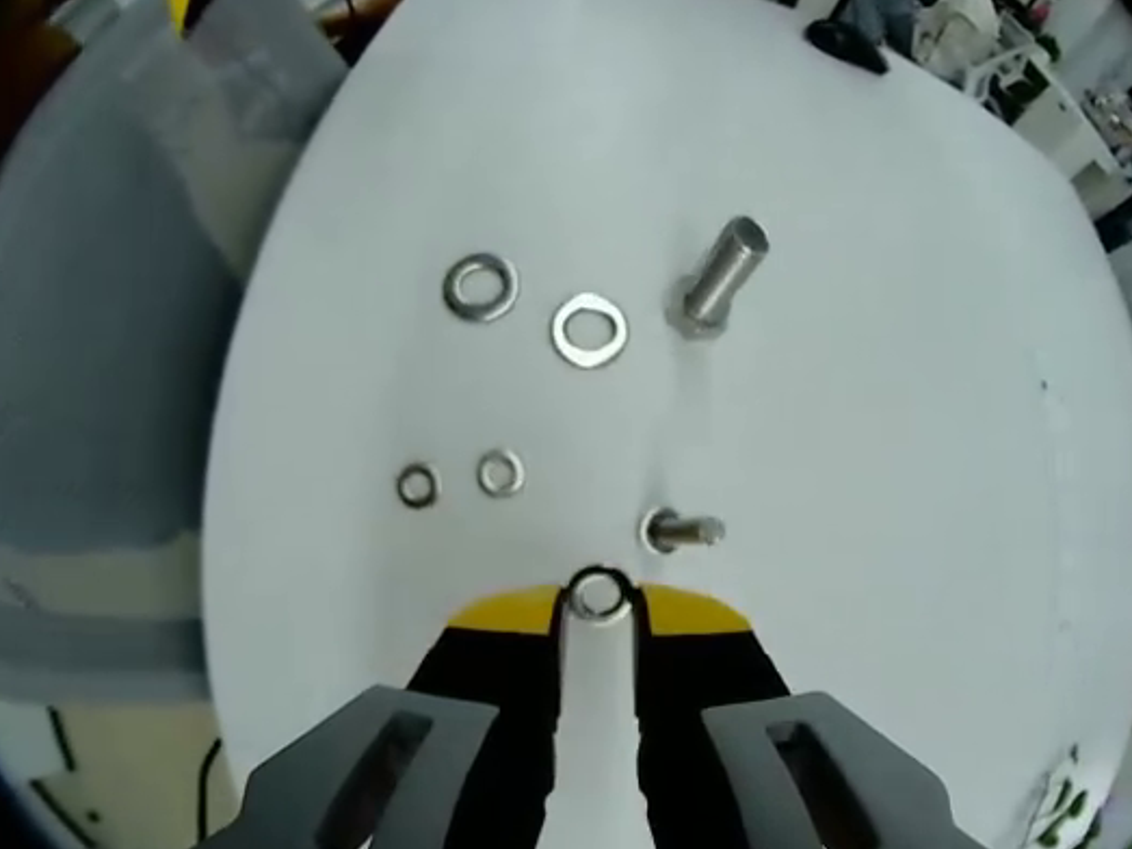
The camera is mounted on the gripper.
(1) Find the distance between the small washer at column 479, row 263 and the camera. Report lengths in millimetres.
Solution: 215
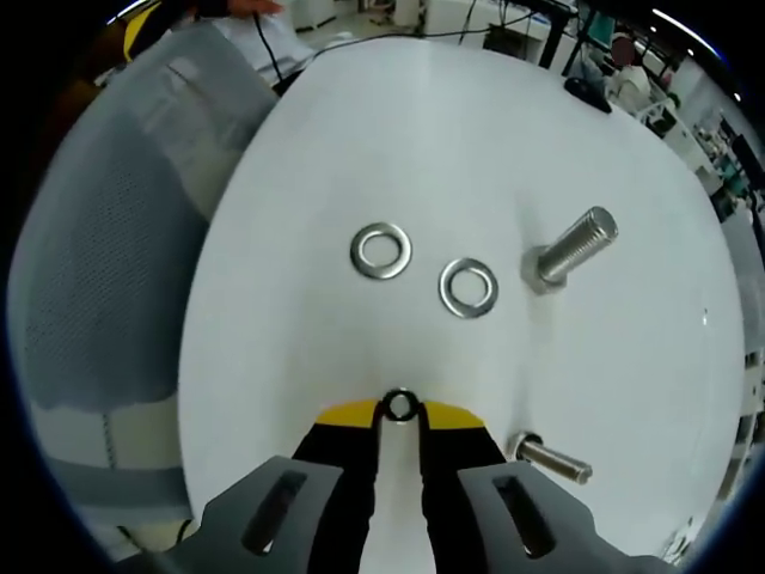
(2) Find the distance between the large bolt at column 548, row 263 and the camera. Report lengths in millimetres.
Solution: 124
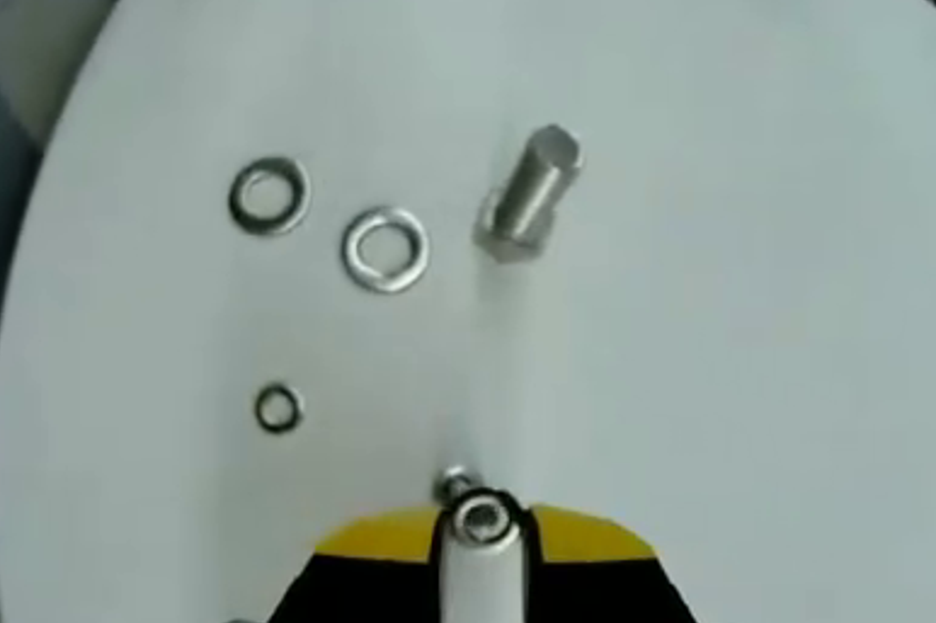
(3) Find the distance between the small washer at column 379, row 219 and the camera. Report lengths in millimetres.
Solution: 207
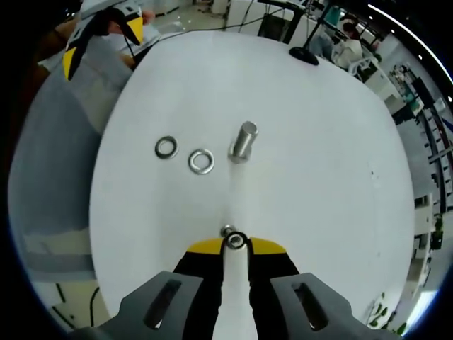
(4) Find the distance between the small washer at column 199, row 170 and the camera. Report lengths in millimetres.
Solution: 195
